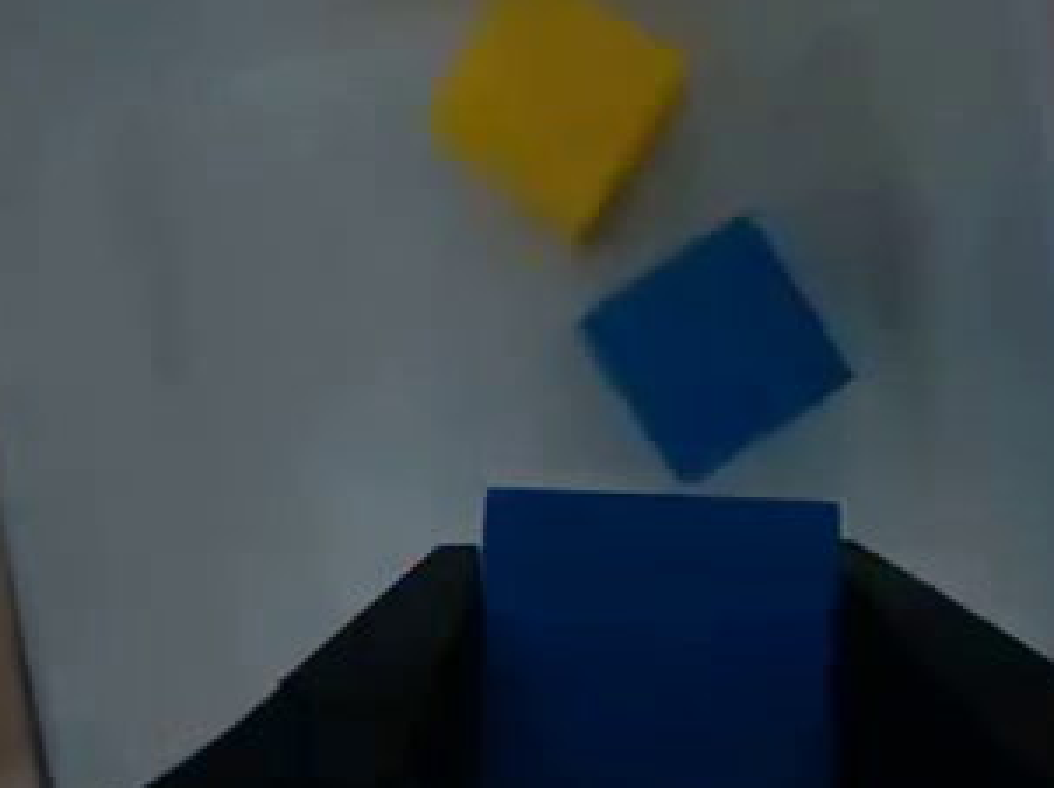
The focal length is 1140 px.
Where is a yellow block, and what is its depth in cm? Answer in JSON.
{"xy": [558, 89], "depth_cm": 17.3}
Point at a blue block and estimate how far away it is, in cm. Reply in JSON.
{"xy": [656, 674], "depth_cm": 9.2}
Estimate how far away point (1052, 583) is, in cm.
20.1
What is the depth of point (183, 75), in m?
0.213
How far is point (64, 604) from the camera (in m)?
0.218
